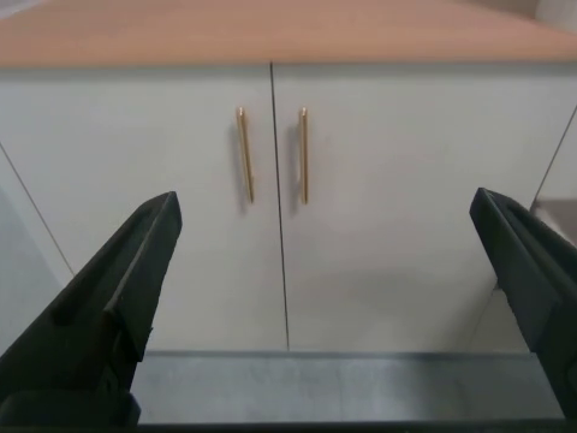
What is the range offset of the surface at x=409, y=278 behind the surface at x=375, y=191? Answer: Approximately 12.2cm
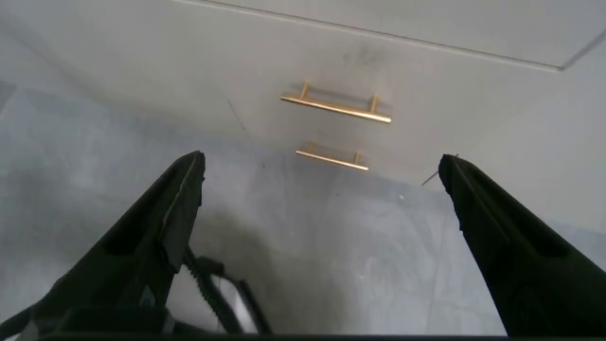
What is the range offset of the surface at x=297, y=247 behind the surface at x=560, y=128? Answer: Approximately 36.1cm
